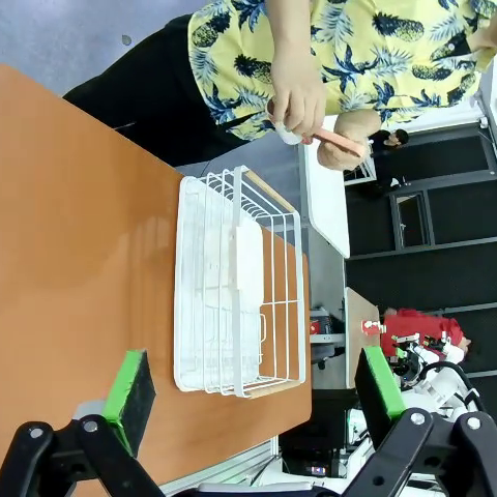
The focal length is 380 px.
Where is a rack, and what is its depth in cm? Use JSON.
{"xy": [220, 311], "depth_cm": 77.1}
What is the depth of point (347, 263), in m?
5.36
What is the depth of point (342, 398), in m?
2.12
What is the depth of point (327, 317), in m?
2.67
